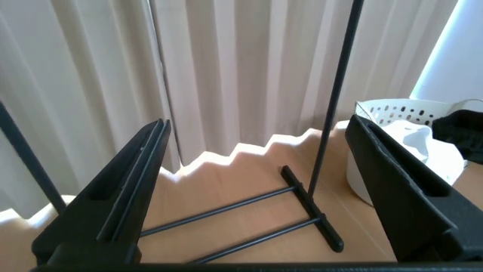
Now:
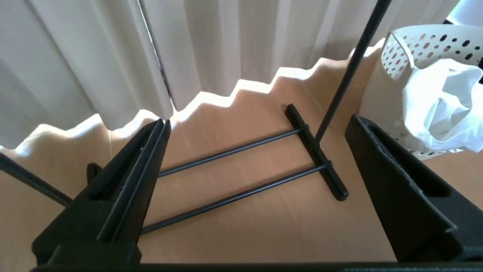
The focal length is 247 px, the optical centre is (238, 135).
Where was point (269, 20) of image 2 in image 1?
[263, 96]
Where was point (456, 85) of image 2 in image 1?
[415, 139]
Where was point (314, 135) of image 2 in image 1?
[307, 190]
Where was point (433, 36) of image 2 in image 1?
[395, 107]
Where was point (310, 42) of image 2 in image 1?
[297, 113]
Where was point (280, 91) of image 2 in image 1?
[275, 155]
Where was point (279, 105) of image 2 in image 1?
[275, 166]
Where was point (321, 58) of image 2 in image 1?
[310, 128]
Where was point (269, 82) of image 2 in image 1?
[264, 145]
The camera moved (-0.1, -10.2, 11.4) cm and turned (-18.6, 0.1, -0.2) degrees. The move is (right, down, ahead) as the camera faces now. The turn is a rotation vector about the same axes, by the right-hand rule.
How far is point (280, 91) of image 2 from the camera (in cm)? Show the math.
In image 1: (275, 155)
Lens distortion: small
Corrected for the turn = (275, 155) rotated by (18.6, -0.1, 0.2) degrees = (276, 74)
Parallax in y = 74 − 91 = -17 px
Pixels from centre = 74 − 135 = -61 px
Depth = (focal length × move down − pixels from centre × move ahead) ÷ parallax = (247 × (-10.2) − (-61) × 11.4) ÷ (-17) = (-2519.4 − (-695.4)) ÷ (-17) = -1824 ÷ (-17) = 107.3 cm
